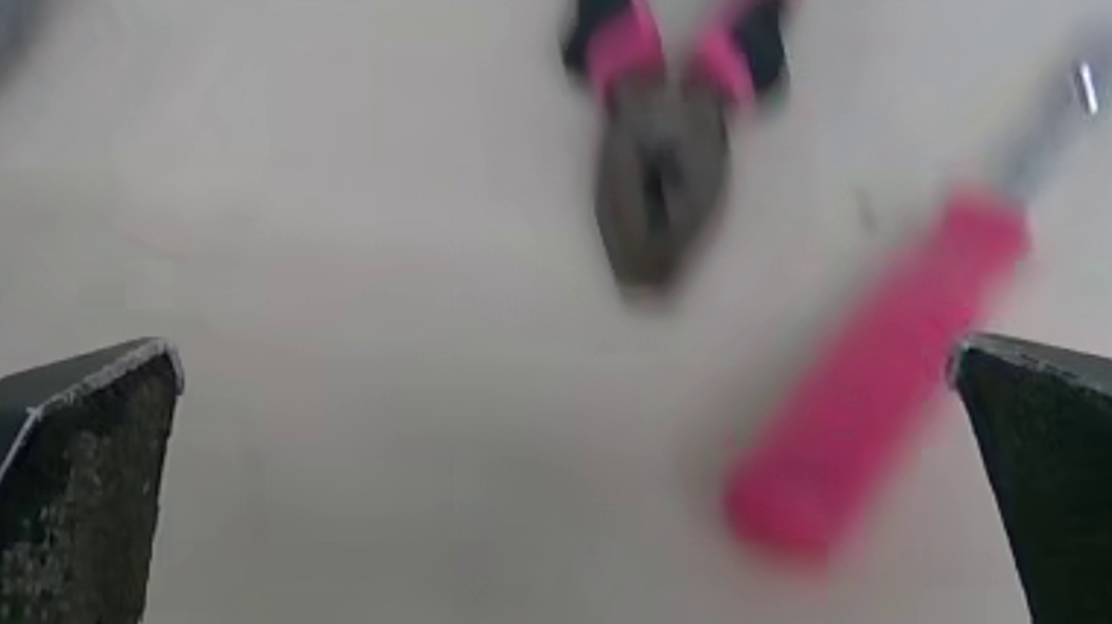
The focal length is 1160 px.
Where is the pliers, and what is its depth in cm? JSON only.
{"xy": [665, 124], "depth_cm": 24.4}
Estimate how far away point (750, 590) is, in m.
0.171
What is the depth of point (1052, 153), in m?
0.246
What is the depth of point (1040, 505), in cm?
8.7
